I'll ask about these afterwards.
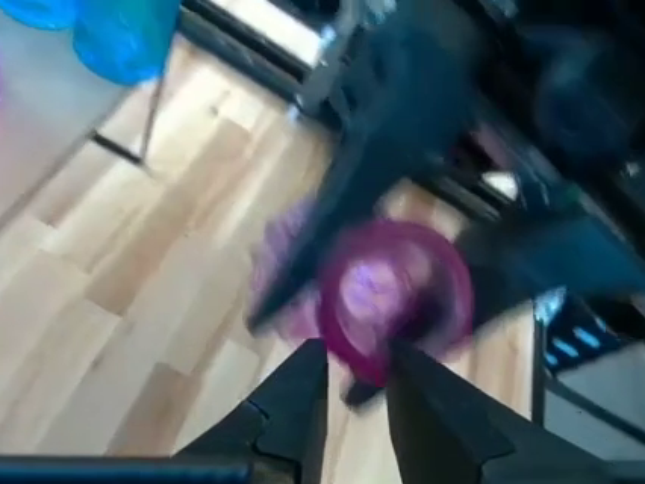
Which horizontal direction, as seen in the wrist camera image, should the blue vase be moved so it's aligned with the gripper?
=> Right
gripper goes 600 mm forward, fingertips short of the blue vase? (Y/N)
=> N
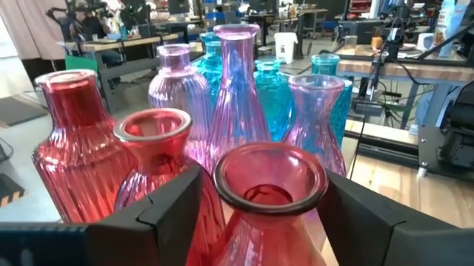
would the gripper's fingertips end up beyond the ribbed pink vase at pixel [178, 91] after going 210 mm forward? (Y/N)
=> Y
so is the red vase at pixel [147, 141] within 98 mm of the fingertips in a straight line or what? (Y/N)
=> Y
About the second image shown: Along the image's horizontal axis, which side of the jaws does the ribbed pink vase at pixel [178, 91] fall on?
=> Left
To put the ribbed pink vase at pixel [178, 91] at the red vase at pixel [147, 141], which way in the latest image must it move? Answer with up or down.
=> Down
